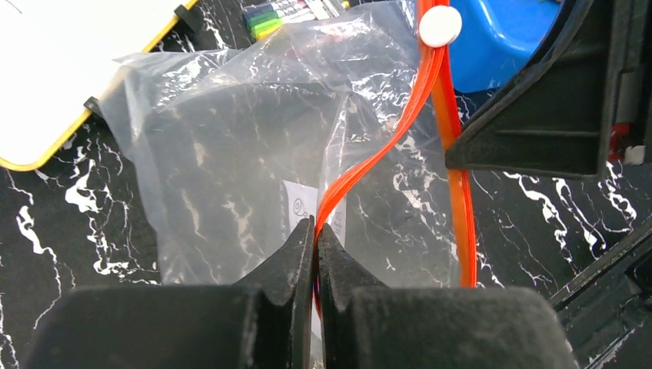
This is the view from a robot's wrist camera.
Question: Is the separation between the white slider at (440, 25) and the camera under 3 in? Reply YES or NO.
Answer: NO

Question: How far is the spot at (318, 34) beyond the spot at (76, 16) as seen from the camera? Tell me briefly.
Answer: Around 3.7 in, I think.

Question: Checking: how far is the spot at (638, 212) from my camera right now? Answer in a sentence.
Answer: It's 17.1 in away.

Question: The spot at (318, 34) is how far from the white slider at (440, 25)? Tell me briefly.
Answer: Straight line: 12.2 in.

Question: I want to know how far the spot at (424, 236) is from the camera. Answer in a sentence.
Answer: I'd estimate 14.9 in.

